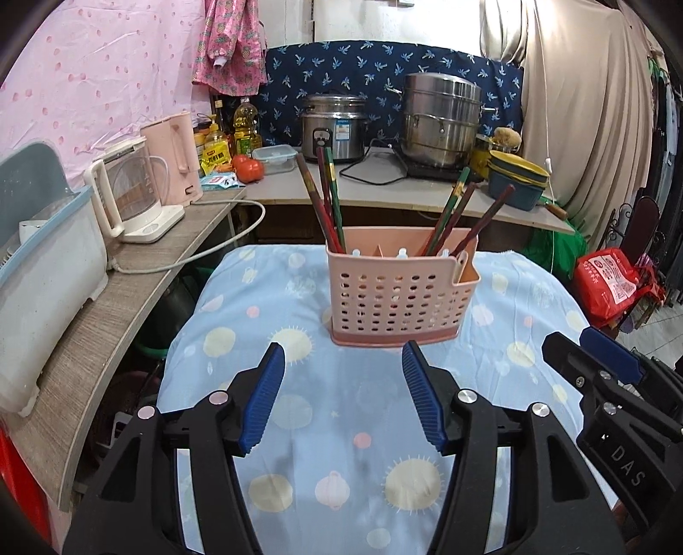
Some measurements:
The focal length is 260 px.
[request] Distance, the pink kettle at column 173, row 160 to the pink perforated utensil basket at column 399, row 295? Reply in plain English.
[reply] 23.3 in or so.
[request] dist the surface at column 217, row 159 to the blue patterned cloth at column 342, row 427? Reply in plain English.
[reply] 34.2 in
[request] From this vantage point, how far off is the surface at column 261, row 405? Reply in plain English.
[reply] Approximately 3.2 in.
